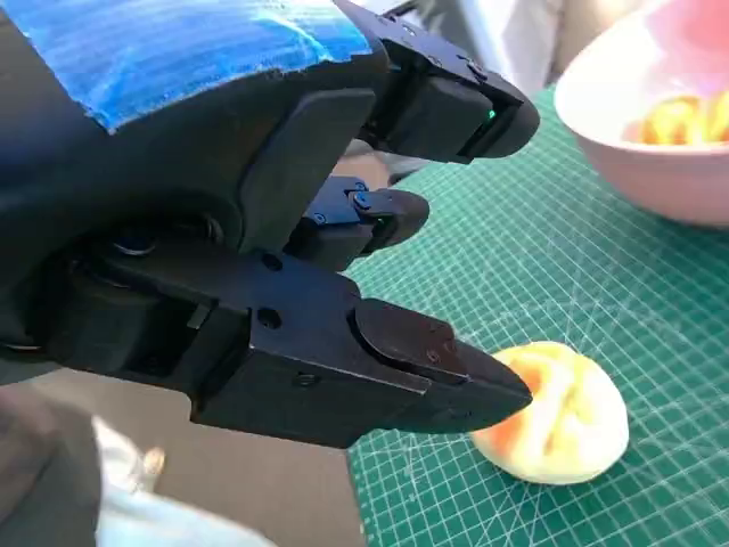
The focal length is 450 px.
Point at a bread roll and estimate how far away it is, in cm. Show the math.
Pixel: (565, 439)
Edges: (537, 482), (574, 353)
Size in pixels = sqrt((574 - 537)^2 + (482 - 353)^2) = 134 px
Physical size: about 6.4 cm
Distance = focal length * physical size / size in pixels = 450 * 6.4 / 134 = 21.5 cm
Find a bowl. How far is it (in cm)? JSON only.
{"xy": [666, 51], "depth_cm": 31.4}
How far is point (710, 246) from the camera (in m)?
0.268
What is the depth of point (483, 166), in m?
0.452
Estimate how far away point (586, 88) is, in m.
0.309
